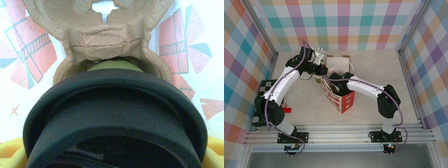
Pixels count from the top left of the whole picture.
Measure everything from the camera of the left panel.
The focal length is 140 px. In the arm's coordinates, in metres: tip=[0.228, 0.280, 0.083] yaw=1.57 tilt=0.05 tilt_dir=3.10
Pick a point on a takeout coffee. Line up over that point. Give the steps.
Takeout coffee: pixel (115, 105)
Going straight down, the gripper lands at: (111, 87)
Offset right in the picture ~ 0.001 m
Offset up in the picture ~ 0.037 m, ignoring height (the point only appears below the landing spot because of the viewpoint)
Picture right, in the arm's axes = (cos(yaw), sin(yaw)) = (cos(1.57), sin(1.57)) = (0.001, 1.000)
Picture up, in the arm's axes = (-sin(yaw), cos(yaw)) = (-1.000, 0.001)
Move = offset right * picture right + offset up * picture up = 0.001 * (0.001, 1.000) + 0.037 * (-1.000, 0.001) = (-0.037, 0.001) m
Goal = tip + move = (0.228, 0.280) + (-0.037, 0.001) = (0.191, 0.281) m
Length of the move = sqrt((-0.037)**2 + 0.001**2) = 0.037 m
Already lined up (within 0.02 m)? 0.037 >= 0.02, so no
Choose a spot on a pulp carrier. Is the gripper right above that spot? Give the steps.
Pulp carrier: pixel (105, 38)
Going straight down, the gripper lands at: (111, 87)
Offset right in the picture ~ -0.006 m
Offset up in the picture ~ 0.057 m
Picture right, in the arm's axes = (cos(yaw), sin(yaw)) = (cos(1.57), sin(1.57)) = (0.001, 1.000)
Picture up, in the arm's axes = (-sin(yaw), cos(yaw)) = (-1.000, 0.001)
Move = offset right * picture right + offset up * picture up = -0.006 * (0.001, 1.000) + 0.057 * (-1.000, 0.001) = (-0.057, -0.006) m
Goal = tip + move = (0.228, 0.280) + (-0.057, -0.006) = (0.171, 0.274) m
Length of the move = sqrt((-0.057)**2 + (-0.006)**2) = 0.057 m
Lined up (within 0.02 m)? 0.057 >= 0.02, so no
